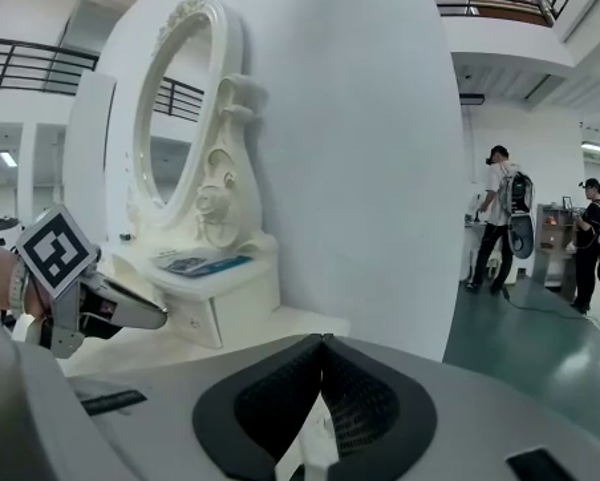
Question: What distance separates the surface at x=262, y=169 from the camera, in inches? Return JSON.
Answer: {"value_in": 13.8}

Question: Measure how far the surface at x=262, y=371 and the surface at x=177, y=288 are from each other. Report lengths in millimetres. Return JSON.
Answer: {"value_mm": 199}

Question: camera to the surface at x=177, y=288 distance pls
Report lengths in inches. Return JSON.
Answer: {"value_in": 8.8}

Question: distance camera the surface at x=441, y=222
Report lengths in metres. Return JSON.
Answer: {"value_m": 0.227}

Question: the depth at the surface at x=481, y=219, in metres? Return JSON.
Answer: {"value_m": 1.857}

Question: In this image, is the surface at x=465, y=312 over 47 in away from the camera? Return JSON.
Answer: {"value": true}

